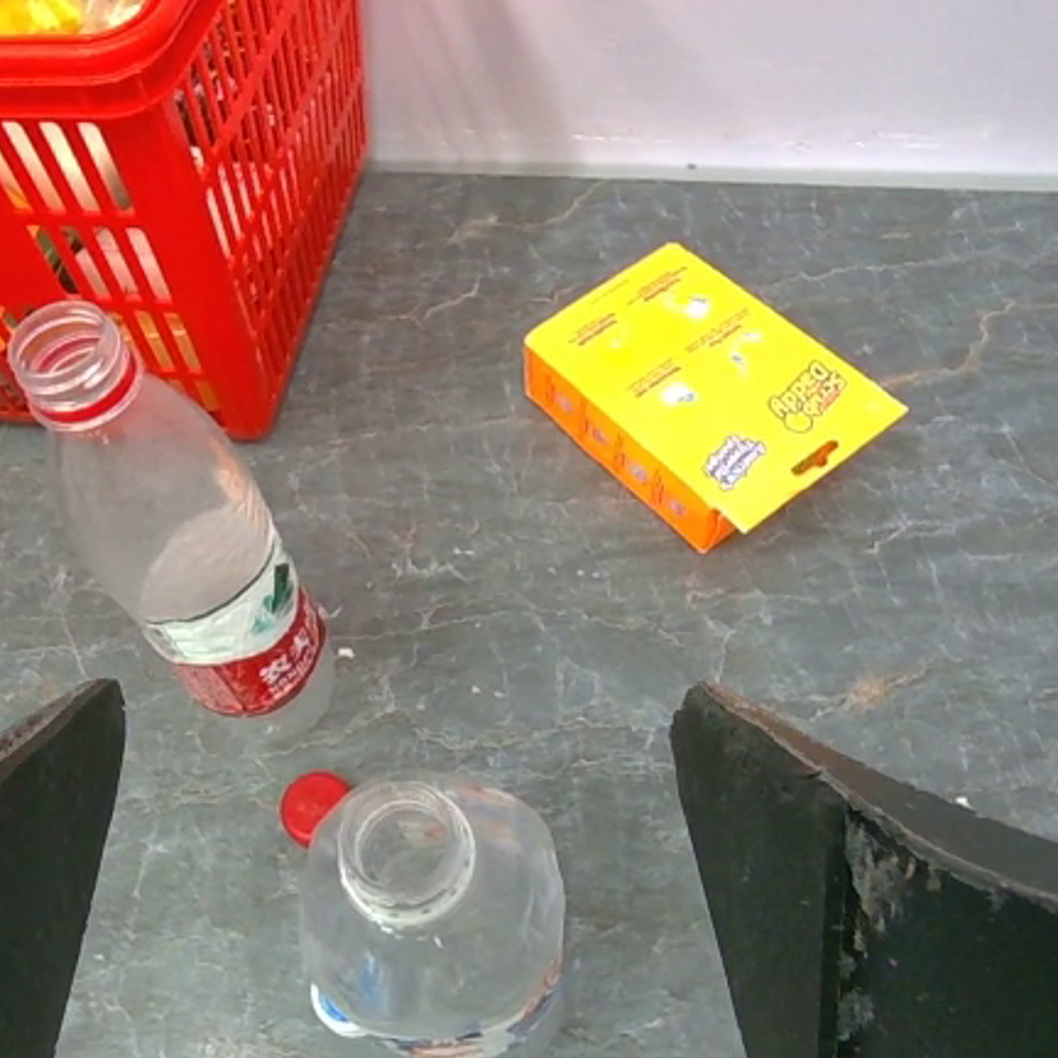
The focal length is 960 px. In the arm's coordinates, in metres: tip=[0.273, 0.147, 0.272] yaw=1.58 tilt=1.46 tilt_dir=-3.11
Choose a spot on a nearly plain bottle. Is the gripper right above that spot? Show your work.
Nearly plain bottle: at (165, 513)
Going straight down, the gripper lands at: (454, 853)
Error right in the image ≈ -0.084 m
Error up in the image ≈ 0.110 m
Image right, in the arm's axes = (cos(yaw), sin(yaw)) = (cos(1.58), sin(1.58)) = (-0.009, 1.000)
Image up, in the arm's axes = (-sin(yaw), cos(yaw)) = (-1.000, -0.009)
Move = error right × image right + error up × image up = -0.084 × (-0.009, 1.000) + 0.110 × (-1.000, -0.009) = (-0.109, -0.085) m
Goal = tip + move = (0.273, 0.147) + (-0.109, -0.085) = (0.164, 0.062) m
Length of the move = √((-0.109)² + (-0.085)²) = 0.138 m
Lined up (within 0.02 m)? 0.138 ≥ 0.02, so no
